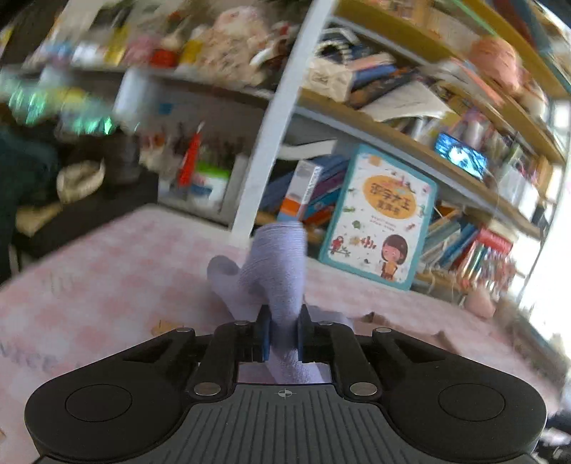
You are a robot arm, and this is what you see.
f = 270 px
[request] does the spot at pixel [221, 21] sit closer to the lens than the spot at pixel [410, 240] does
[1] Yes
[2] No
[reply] [1]
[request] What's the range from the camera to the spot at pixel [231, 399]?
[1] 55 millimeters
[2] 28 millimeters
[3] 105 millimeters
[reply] [1]
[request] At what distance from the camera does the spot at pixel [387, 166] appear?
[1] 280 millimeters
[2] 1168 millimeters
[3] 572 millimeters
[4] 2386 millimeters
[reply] [3]
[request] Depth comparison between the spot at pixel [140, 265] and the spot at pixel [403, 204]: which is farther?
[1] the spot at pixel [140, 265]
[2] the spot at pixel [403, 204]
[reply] [2]
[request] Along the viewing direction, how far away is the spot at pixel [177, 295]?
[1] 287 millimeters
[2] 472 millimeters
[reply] [1]
